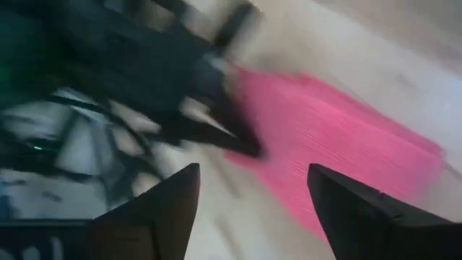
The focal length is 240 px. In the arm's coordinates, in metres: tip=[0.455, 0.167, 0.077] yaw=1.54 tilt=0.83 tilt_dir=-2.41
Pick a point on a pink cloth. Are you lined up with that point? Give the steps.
Pink cloth: at (339, 152)
Going straight down, the gripper lands at: (314, 174)
Gap right in the picture ≈ 0.020 m
Gap up in the picture ≈ 0.015 m
Picture right, in the arm's axes = (cos(yaw), sin(yaw)) = (cos(1.54), sin(1.54)) = (0.031, 1.000)
Picture up, in the arm's axes = (-sin(yaw), cos(yaw)) = (-1.000, 0.031)
Move = gap right × picture right + gap up × picture up = 0.020 × (0.031, 1.000) + 0.015 × (-1.000, 0.031) = (-0.014, 0.020) m
Goal = tip + move = (0.455, 0.167) + (-0.014, 0.020) = (0.441, 0.187) m
Distance to move = √((-0.014)² + 0.020²) = 0.024 m
Lined up (within 0.02 m)? 0.024 ≥ 0.02, so no
